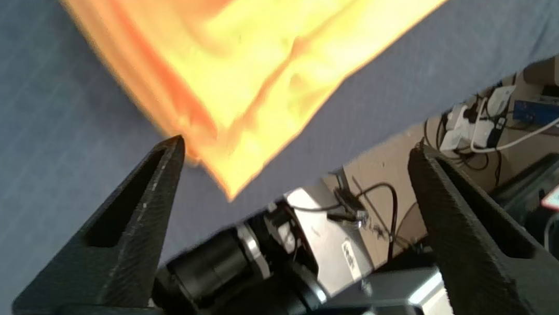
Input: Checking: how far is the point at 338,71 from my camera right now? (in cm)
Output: about 14.7 centimeters
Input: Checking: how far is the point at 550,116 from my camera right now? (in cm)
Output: about 101.2 centimeters
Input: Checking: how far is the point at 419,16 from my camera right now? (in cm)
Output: about 16.4 centimeters
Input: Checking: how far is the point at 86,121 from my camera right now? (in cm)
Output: about 11.5 centimeters
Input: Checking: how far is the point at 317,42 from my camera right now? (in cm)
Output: about 14.0 centimeters
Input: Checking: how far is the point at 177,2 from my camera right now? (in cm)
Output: about 10.9 centimeters
